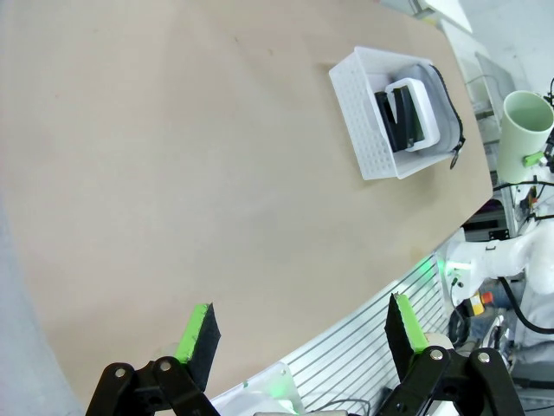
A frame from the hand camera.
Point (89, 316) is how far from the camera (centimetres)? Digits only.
26.6

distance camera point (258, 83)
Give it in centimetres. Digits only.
40.8

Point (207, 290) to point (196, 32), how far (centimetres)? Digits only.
32.8

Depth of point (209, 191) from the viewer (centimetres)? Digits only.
35.5

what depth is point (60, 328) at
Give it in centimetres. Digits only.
24.6

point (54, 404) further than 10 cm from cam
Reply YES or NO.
YES

